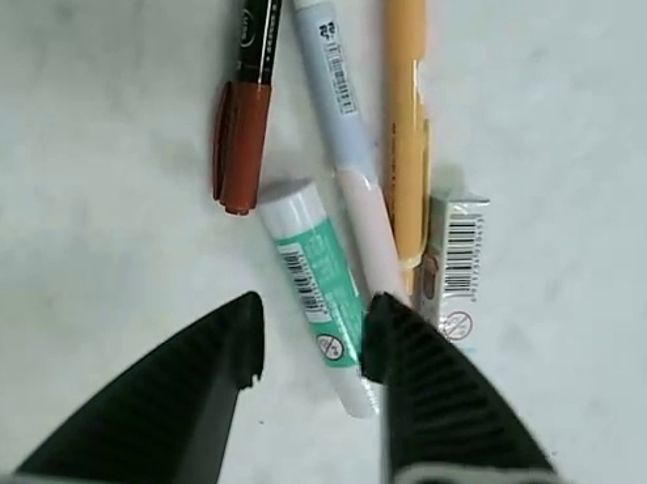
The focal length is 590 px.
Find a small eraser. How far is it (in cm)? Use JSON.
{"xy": [455, 268], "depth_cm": 19.5}
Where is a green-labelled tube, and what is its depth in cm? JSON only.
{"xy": [311, 287], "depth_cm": 18.8}
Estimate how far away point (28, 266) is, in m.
0.19
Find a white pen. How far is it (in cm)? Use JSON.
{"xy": [337, 110], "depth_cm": 18.7}
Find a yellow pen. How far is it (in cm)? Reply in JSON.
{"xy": [407, 71], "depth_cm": 19.0}
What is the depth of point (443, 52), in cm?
19.5
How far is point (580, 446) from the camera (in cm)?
23.9
